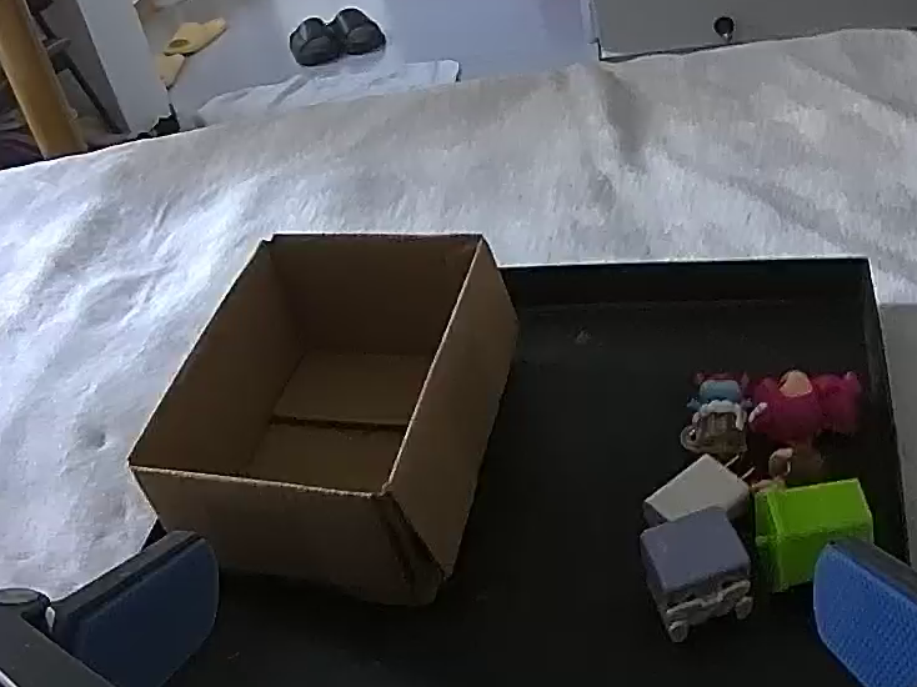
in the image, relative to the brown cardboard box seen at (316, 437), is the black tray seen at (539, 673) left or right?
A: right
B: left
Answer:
A
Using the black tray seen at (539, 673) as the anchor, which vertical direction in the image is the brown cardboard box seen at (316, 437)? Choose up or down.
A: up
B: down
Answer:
A
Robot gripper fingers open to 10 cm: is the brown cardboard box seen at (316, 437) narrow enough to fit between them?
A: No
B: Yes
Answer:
A
